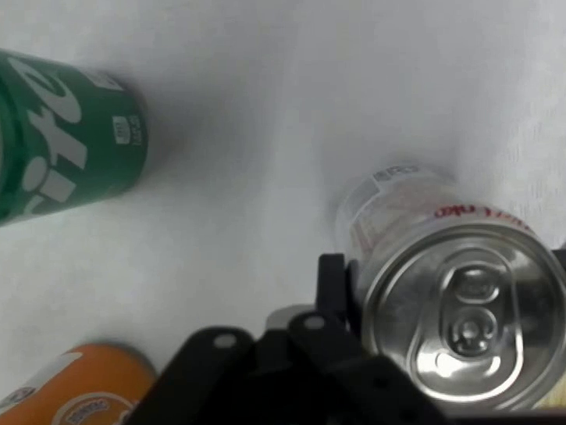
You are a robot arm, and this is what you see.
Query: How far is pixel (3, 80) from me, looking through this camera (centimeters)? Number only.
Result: 16.3
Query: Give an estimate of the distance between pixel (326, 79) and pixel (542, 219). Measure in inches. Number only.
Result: 4.4
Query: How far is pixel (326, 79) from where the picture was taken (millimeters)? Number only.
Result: 242
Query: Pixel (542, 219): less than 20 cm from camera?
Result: No.
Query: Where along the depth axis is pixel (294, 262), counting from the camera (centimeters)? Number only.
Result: 25.7
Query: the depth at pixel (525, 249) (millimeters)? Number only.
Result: 137
